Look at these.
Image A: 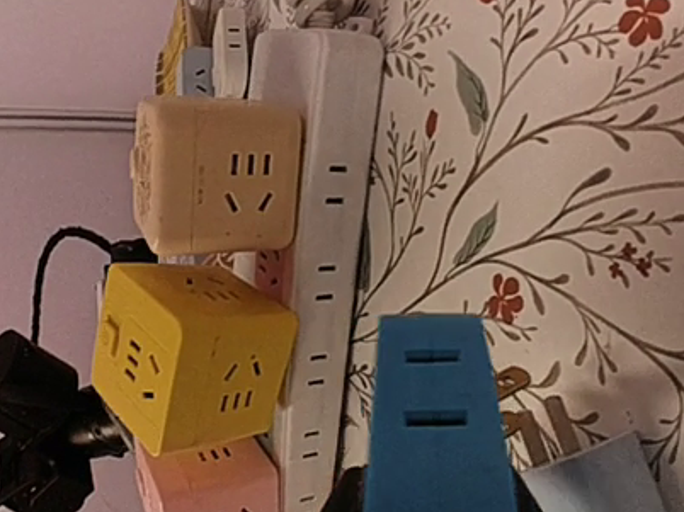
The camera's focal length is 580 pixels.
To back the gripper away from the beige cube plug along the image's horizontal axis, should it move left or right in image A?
right

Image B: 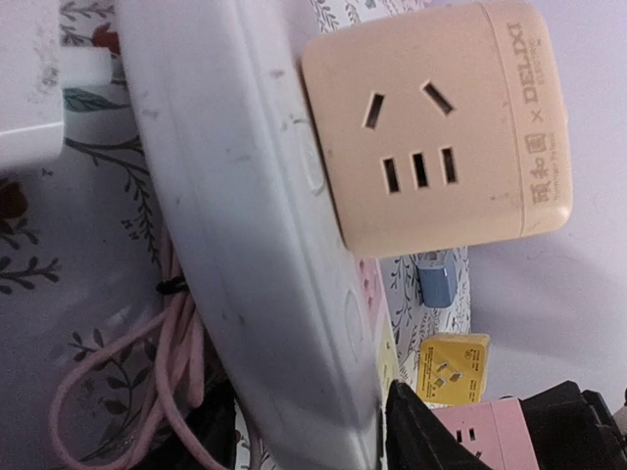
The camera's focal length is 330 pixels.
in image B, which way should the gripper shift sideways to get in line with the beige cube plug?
right

